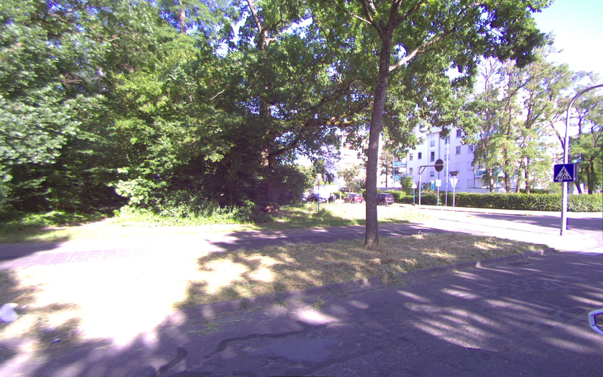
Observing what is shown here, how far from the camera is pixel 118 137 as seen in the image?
13963 mm

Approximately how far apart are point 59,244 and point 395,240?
856 centimetres

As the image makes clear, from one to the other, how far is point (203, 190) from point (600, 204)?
34.7 meters

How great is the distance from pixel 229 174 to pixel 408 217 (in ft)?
30.6

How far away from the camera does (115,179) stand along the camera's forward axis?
15.6m

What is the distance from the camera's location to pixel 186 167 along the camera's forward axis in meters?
18.2

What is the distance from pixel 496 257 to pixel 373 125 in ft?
15.1

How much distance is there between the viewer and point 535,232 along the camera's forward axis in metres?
12.4

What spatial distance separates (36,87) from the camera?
9498 mm

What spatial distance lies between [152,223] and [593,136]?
168 ft

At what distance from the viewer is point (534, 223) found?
16414 mm

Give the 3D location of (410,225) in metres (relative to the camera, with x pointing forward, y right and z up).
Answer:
(13.11, 4.50, -1.42)

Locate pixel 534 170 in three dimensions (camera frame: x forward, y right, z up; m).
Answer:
(31.30, 23.35, 1.97)

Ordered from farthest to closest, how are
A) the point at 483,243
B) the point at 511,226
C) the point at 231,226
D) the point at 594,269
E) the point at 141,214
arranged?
the point at 511,226, the point at 141,214, the point at 231,226, the point at 483,243, the point at 594,269

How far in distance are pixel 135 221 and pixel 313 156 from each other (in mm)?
8979

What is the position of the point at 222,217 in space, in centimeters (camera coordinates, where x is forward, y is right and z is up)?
(1334, -352, -109)

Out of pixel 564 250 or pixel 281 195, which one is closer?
pixel 564 250

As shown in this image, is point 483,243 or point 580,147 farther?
point 580,147

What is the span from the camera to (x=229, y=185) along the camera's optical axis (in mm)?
15602

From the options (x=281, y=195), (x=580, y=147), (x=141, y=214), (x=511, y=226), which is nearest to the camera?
(x=141, y=214)

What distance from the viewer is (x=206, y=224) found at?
11.6 metres

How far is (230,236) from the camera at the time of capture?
9.36 meters
